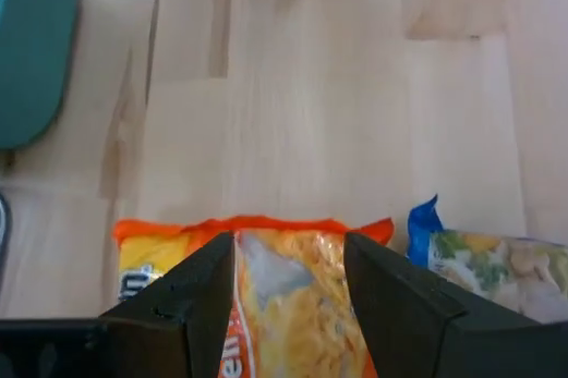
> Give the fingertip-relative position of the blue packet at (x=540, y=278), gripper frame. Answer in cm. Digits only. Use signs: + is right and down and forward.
(+8.2, +1.2, +0.0)
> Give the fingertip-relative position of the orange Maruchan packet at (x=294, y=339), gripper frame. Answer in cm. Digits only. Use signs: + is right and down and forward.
(+0.3, +3.7, +0.0)
